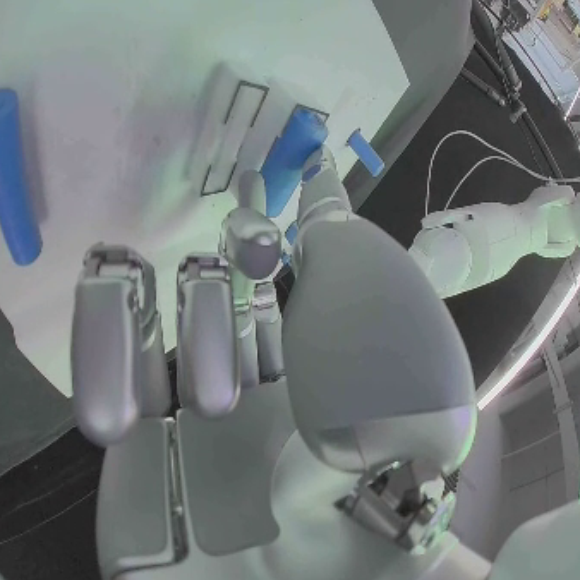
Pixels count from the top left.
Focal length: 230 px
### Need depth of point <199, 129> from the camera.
about 93 mm

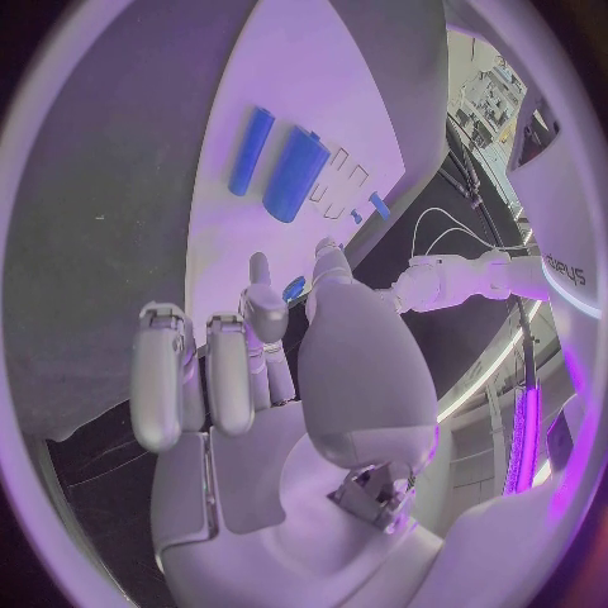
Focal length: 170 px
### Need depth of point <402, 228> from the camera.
about 639 mm

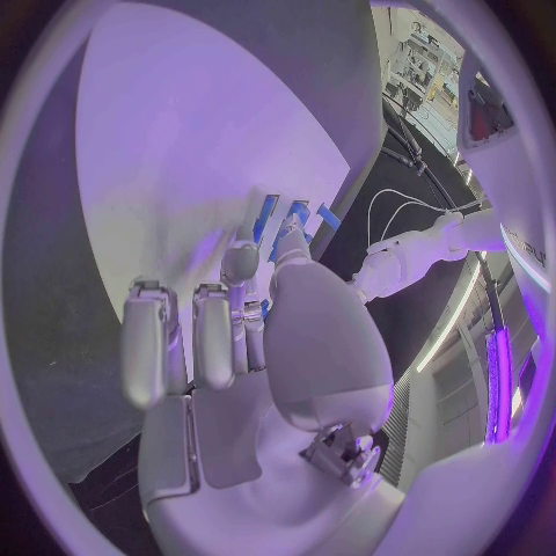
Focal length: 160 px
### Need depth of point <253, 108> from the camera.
about 72 mm

